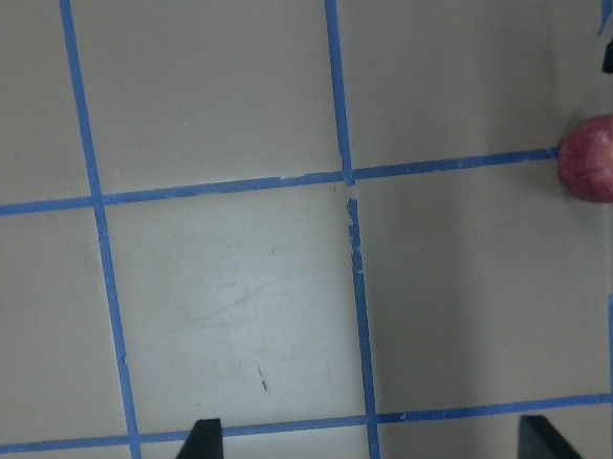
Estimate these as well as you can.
What is the lateral distance, with direction, from the gripper tips to the apple @ 610,159? In centimetres, please. Leave out the unit. Count right as positive.
21.1

Forward distance along the approach axis, fingertips to the apple @ 610,159? In centimetres, please. Leave out the unit.
24.4

What vertical jog, in the gripper frame, puts the fingertips in line with the apple @ 610,159? In centimetres, please. Leave out the unit. Positive means up.
10.6

